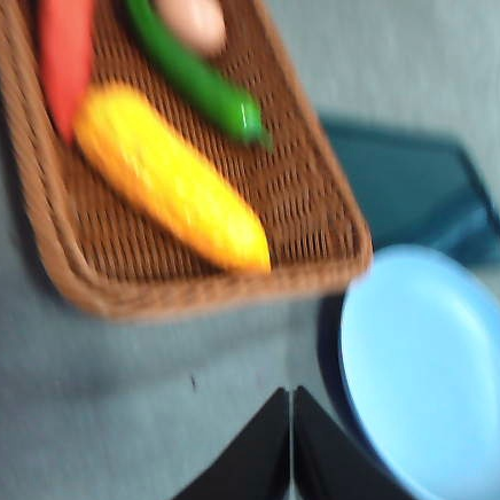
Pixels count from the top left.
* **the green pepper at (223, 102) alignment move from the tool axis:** 4.8cm to the left, then 5.7cm up
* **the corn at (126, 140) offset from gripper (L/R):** 9.1cm to the left
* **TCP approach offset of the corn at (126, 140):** 18.7cm
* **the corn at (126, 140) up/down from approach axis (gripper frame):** 4.1cm up
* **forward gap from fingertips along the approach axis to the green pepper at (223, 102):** 27.0cm
